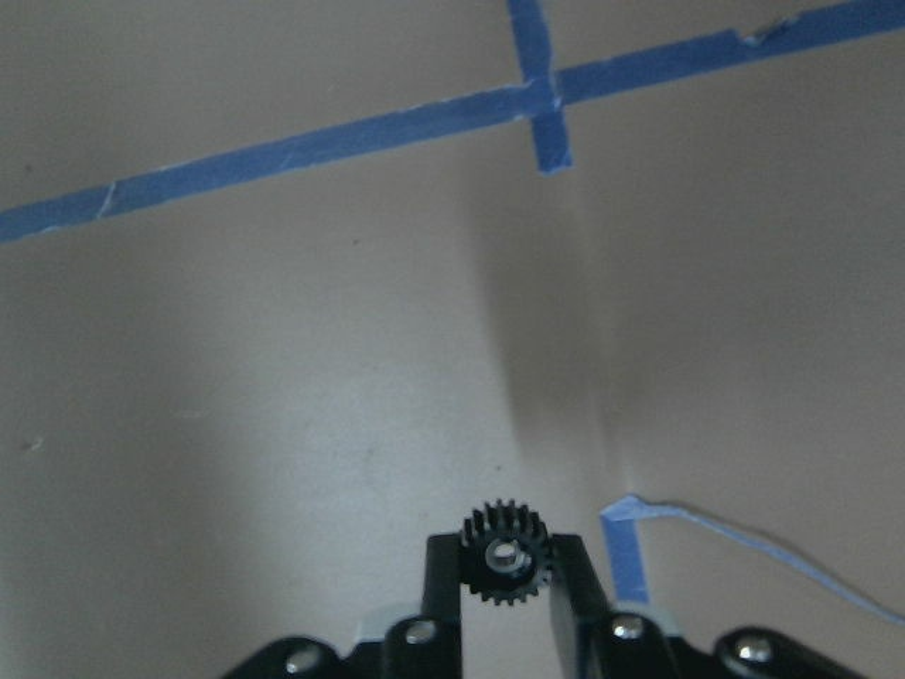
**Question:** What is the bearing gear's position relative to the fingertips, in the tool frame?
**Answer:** Right: 0.0 centimetres, up: 0.7 centimetres, back: 0.6 centimetres

